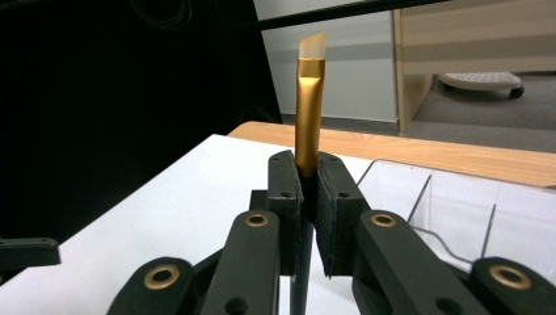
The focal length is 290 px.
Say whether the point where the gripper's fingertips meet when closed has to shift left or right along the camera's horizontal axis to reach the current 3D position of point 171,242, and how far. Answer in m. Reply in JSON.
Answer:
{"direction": "left", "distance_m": 0.144}

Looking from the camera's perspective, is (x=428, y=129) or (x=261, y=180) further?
(x=428, y=129)

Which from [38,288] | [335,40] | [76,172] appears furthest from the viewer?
[335,40]

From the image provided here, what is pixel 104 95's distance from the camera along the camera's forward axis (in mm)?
1105

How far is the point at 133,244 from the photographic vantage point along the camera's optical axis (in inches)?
14.91

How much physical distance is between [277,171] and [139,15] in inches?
53.81

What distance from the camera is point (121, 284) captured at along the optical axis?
0.327m

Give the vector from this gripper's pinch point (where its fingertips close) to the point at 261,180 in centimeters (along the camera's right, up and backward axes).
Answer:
(-3.2, -2.5, -31.2)

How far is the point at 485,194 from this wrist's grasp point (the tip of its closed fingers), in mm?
177

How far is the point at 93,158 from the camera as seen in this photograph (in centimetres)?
109.8

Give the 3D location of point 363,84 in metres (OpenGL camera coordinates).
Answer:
(0.435, 0.367, -1.418)

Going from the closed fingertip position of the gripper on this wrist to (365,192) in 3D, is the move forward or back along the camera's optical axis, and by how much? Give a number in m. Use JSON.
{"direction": "forward", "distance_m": 0.108}

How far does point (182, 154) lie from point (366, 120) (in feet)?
3.223

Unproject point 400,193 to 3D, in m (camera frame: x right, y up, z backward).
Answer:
(0.099, -0.028, -0.226)

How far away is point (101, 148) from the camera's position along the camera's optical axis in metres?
1.118

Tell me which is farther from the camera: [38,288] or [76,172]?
[76,172]

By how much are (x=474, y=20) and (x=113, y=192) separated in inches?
61.94

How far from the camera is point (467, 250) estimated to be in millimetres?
215

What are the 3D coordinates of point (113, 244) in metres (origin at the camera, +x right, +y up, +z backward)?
(-0.223, -0.118, -0.387)

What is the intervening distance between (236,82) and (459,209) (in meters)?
1.413

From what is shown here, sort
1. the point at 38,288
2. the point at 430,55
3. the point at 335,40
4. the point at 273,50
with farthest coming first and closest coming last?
the point at 273,50 > the point at 335,40 > the point at 430,55 > the point at 38,288

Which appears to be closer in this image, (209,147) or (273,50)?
(209,147)

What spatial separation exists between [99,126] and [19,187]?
31.8cm

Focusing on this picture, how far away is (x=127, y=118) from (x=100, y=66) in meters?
0.221

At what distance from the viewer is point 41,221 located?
0.990 metres

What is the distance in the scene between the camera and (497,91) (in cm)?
154.7

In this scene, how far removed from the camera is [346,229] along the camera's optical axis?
7.7cm
